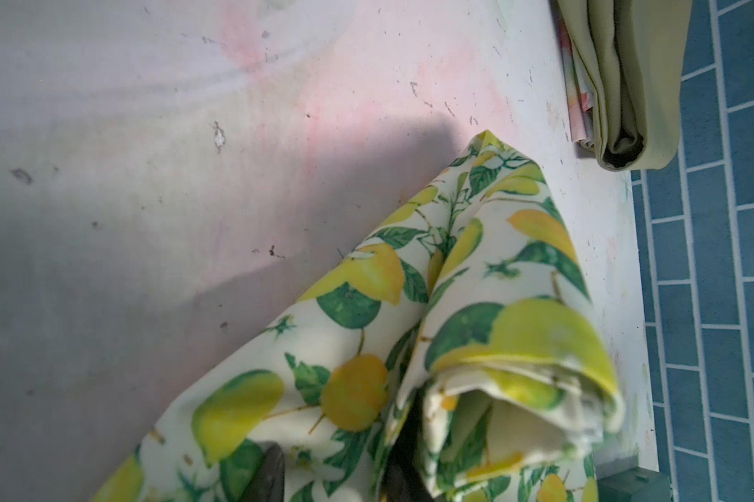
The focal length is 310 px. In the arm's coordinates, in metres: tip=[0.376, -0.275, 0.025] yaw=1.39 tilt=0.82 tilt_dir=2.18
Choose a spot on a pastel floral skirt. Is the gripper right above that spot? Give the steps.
Pastel floral skirt: at (576, 106)
Going straight down, the gripper lands at: (330, 456)
Error right in the picture ≈ 0.293 m
Error up in the picture ≈ 0.216 m
Picture right, in the arm's axes = (cos(yaw), sin(yaw)) = (cos(1.39), sin(1.39)) = (0.180, 0.984)
Picture up, in the arm's axes = (-sin(yaw), cos(yaw)) = (-0.984, 0.180)
Move = error right * picture right + error up * picture up = 0.293 * (0.180, 0.984) + 0.216 * (-0.984, 0.180) = (-0.160, 0.327) m
Target = tip + move = (0.376, -0.275) + (-0.160, 0.327) = (0.216, 0.052) m
Distance to move = sqrt((-0.160)^2 + 0.327^2) = 0.364 m
Lined up (within 0.02 m)? 0.364 >= 0.02, so no
